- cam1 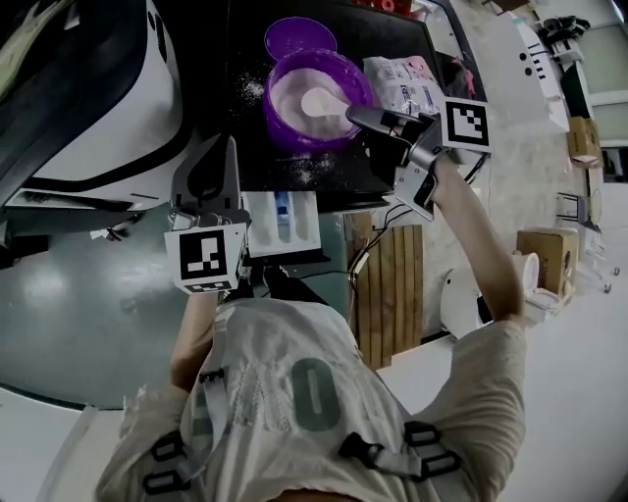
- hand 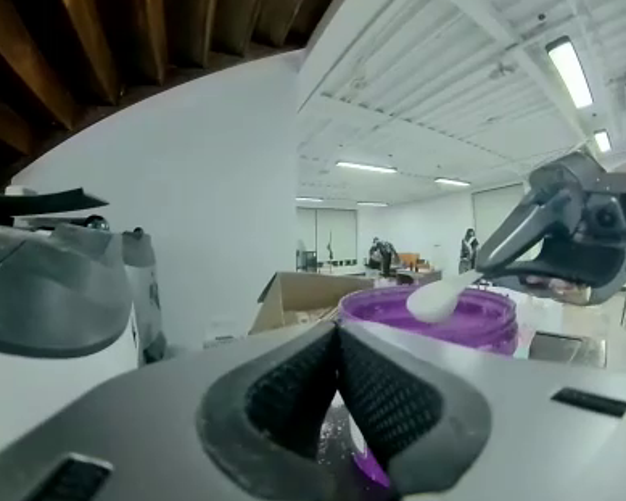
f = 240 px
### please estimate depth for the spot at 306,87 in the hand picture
1.74 m.

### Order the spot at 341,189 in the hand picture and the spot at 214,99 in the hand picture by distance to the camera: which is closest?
The spot at 214,99 in the hand picture.

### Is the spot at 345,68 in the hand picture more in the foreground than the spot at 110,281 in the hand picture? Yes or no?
No.

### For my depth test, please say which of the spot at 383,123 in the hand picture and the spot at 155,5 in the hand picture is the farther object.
The spot at 383,123 in the hand picture.

